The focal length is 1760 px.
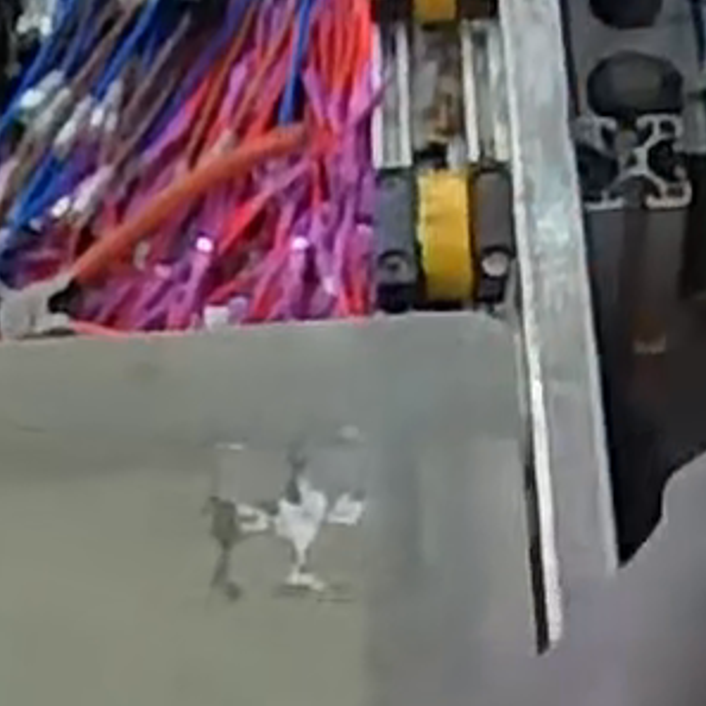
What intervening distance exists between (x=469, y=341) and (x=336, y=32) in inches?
7.84

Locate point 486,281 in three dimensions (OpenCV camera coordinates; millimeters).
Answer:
(48, -25, 626)

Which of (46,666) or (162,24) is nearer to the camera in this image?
(46,666)

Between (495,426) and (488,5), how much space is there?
8.21 inches

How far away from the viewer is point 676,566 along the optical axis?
0.411 metres

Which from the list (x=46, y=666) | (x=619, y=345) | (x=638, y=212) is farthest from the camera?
(x=619, y=345)

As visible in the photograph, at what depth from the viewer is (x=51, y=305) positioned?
0.656 meters

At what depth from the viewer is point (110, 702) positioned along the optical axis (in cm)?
53.4

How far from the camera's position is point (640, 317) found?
0.682 m

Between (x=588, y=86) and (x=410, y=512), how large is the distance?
0.691ft

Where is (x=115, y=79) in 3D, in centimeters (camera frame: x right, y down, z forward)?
(-9.4, -10.8, 69.9)

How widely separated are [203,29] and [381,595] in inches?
11.39

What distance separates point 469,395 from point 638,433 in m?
0.231

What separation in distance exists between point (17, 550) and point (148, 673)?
0.196ft

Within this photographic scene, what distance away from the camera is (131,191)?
0.696m

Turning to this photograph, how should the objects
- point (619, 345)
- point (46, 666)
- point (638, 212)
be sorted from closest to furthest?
point (46, 666), point (638, 212), point (619, 345)

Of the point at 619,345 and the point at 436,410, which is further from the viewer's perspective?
the point at 619,345

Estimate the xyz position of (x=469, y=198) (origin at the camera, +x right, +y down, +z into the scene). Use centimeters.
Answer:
(4.2, -5.5, 62.8)

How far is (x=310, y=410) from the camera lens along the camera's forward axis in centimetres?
57.5

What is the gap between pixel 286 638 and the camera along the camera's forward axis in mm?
536

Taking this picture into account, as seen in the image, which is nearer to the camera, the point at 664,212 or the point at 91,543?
the point at 91,543

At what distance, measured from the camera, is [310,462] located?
1.851 feet

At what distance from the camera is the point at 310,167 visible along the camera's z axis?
2.208ft
